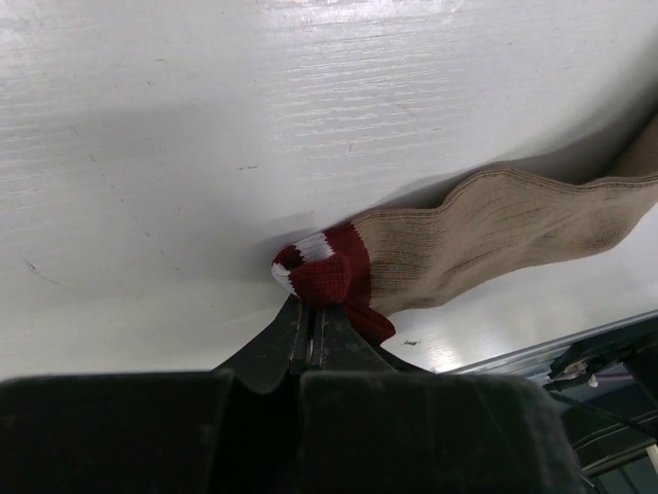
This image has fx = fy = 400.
real distance point 47,475 to point 61,212: 85 mm.
camera-to-point 25,16 distance: 66 mm.
measured depth of point 133,207: 101 mm.
point 269,38 depth from viewpoint: 80 mm.
